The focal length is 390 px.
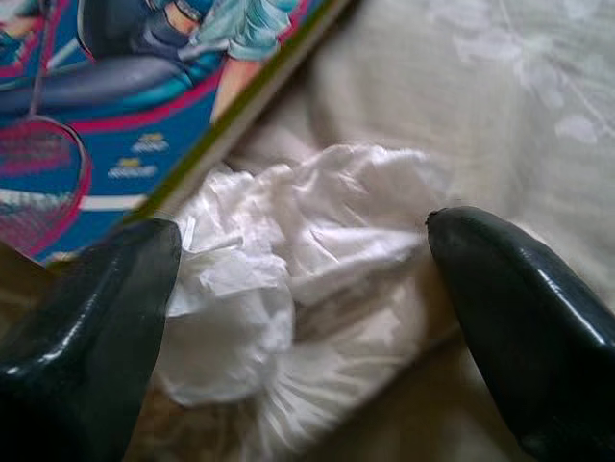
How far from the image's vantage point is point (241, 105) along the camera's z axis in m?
0.11

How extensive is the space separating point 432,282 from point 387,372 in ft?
0.08

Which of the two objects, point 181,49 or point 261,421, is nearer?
point 261,421

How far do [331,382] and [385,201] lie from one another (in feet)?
0.16

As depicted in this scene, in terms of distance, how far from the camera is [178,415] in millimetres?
94

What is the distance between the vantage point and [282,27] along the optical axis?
12.6cm

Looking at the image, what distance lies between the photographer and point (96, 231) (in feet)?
0.31

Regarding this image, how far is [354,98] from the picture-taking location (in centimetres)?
13.1

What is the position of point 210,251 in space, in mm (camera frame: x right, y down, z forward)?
(-24, 7, 98)

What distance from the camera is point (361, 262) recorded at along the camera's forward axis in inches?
3.86

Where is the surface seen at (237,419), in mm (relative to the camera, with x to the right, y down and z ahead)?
(-16, 46, 90)

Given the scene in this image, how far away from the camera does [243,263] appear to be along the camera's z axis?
9.6 centimetres

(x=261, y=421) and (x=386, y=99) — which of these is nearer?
(x=261, y=421)

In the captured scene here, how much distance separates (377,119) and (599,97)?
7.8cm

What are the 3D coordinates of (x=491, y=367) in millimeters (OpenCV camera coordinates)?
(37, 28, 74)

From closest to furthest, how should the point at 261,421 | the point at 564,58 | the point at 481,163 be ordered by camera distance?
the point at 261,421 < the point at 481,163 < the point at 564,58

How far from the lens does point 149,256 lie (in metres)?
0.08

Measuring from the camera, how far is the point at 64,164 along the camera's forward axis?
0.11m

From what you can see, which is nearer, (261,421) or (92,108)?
(261,421)

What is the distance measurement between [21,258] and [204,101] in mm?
68

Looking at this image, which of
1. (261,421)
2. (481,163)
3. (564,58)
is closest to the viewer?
(261,421)

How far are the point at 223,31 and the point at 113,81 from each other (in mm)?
39

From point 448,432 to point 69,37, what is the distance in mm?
168
